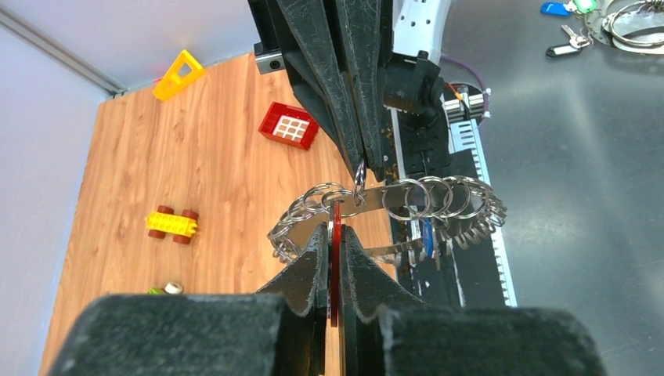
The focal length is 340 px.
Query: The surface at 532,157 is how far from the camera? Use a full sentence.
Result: Along the camera's viewing axis, the surface at 532,157 is 0.482 metres out.
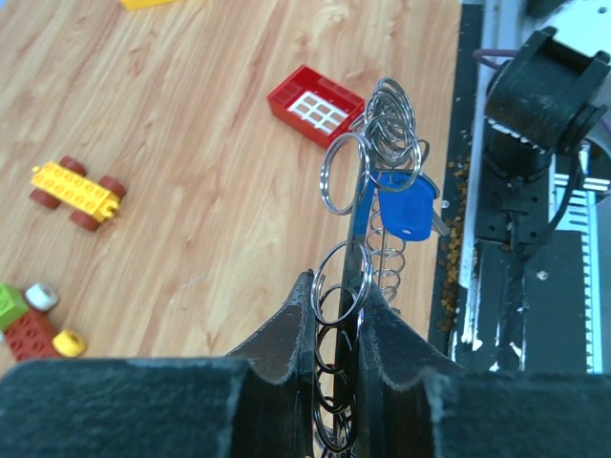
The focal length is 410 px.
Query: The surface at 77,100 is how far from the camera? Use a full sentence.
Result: Along the camera's viewing axis, the surface at 77,100 is 0.573 metres out.
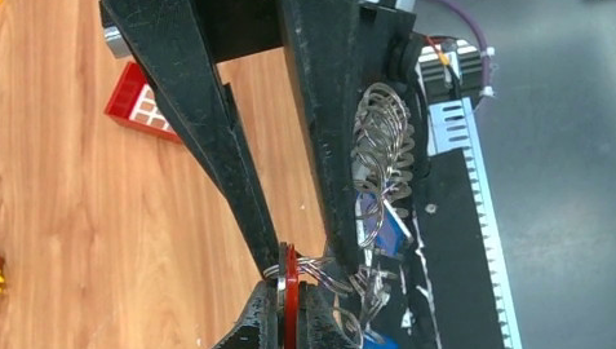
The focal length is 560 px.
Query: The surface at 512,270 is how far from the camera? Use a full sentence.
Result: Along the camera's viewing axis, the surface at 512,270 is 0.487 metres out.
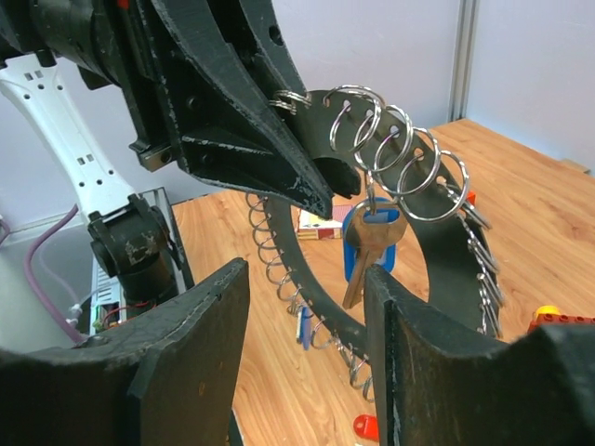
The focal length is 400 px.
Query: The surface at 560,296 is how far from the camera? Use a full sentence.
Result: Along the camera's viewing axis, the surface at 560,296 is 0.482 metres out.
